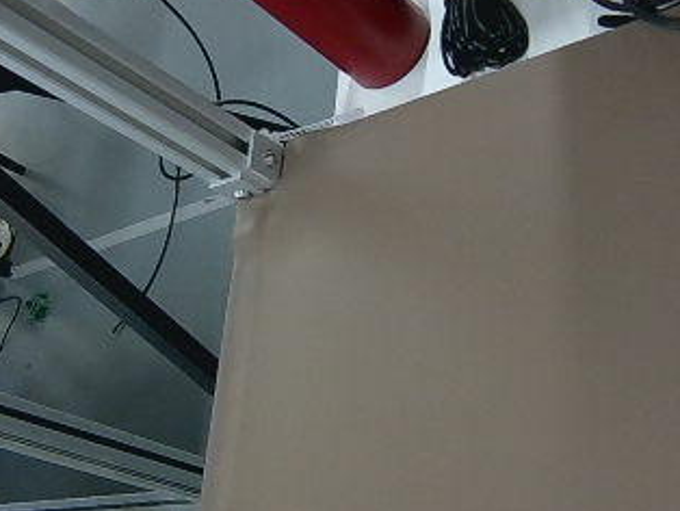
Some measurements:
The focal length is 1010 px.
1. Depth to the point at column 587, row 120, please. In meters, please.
0.473 meters.
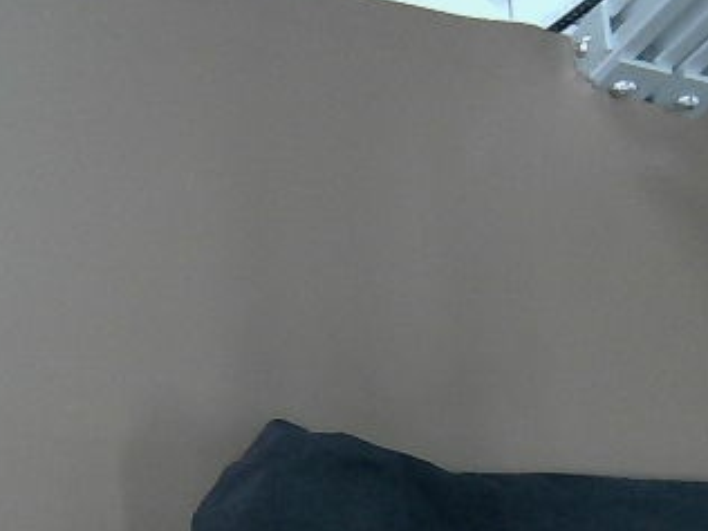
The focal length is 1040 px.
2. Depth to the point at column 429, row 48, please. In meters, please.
0.497 meters.
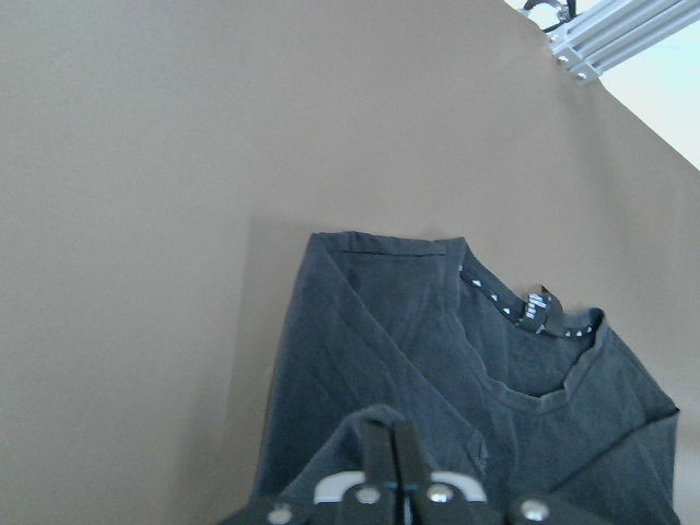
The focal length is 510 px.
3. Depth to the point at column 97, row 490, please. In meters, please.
0.253 meters.
